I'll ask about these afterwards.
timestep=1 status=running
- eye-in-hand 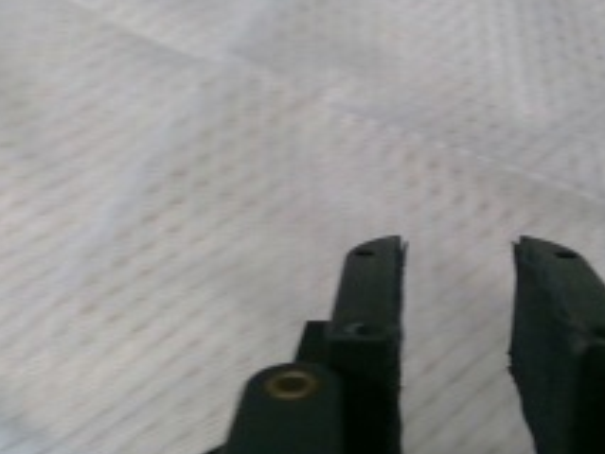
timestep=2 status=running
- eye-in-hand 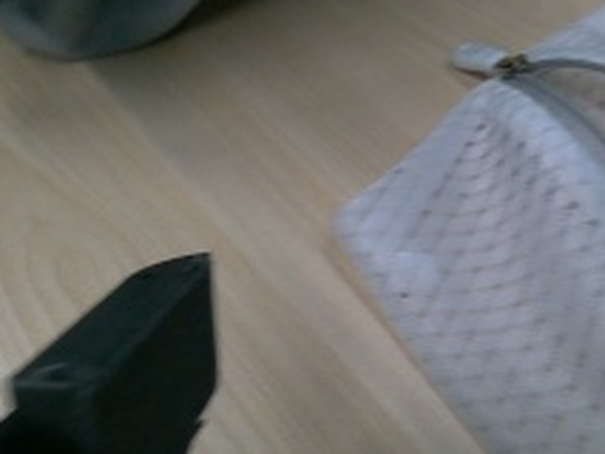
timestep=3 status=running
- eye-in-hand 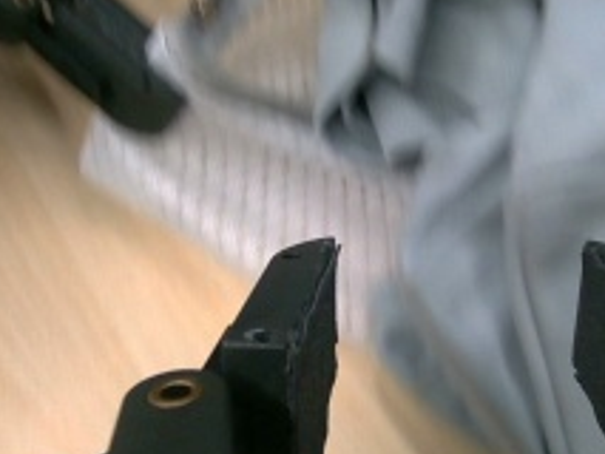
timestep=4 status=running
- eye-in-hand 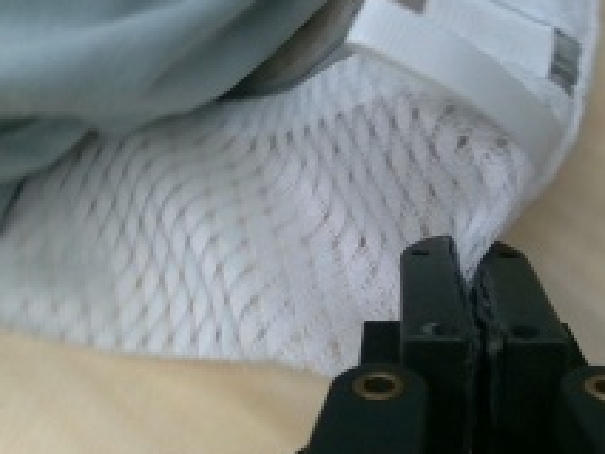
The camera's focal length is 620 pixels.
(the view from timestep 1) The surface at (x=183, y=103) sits 182 millimeters from the camera.
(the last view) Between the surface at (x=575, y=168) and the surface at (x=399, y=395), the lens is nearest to the surface at (x=399, y=395).
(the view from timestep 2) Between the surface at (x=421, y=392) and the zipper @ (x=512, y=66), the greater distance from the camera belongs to the zipper @ (x=512, y=66).
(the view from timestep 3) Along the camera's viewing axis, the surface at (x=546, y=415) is 133 millimeters out.
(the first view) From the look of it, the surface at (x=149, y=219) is 167 millimeters from the camera.
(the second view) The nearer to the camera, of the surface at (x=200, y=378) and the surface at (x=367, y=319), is the surface at (x=200, y=378).
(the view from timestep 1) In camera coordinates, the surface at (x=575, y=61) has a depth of 180 millimeters.
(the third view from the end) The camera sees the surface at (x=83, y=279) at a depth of 167 millimeters.
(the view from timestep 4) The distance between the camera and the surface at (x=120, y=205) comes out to 139 millimeters.
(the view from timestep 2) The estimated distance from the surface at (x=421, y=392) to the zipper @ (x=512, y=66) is 97 millimeters.
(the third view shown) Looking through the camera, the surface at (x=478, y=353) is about 146 millimeters away.
